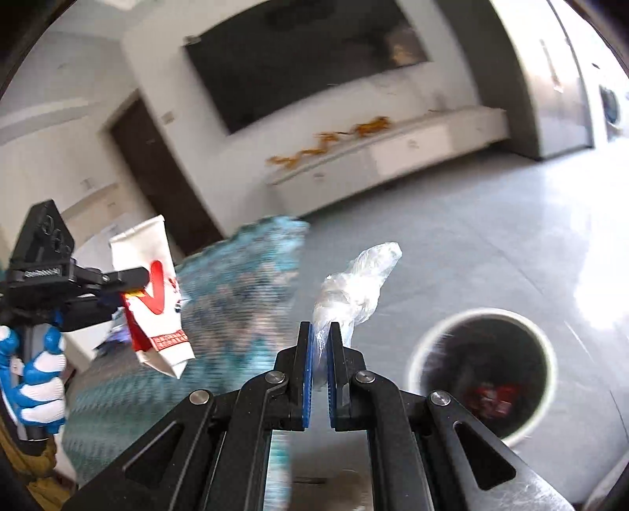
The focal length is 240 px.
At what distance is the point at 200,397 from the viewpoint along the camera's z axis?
0.07 metres

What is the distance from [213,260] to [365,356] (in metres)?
0.51

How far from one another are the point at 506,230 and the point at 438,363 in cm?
80.3

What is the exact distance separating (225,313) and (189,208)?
2.57 metres

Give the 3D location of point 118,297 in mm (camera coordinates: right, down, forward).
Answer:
(-163, 24, 146)

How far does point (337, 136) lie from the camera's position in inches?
57.64

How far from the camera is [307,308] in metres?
0.99

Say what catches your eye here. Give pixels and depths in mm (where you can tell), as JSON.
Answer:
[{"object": "round white-rimmed bin", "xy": [550, 354]}, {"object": "dark panel", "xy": [315, 59], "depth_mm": 1172}, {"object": "rug", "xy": [236, 295], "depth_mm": 325}, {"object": "long white cabinet", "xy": [393, 157], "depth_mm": 1361}, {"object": "grey tile floor", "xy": [472, 236], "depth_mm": 881}]

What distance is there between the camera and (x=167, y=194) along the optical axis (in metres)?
2.27

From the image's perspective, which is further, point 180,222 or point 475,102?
point 180,222

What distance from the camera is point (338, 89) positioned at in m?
1.34

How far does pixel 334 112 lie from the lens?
56.21 inches

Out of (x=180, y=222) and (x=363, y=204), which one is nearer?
(x=363, y=204)

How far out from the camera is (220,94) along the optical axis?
1.25 metres

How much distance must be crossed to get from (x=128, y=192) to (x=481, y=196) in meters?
3.26

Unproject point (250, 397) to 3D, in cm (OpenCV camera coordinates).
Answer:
(-2.2, 4.1, 6.6)

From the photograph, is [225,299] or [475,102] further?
[475,102]

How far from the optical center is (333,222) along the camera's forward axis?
59.45 inches
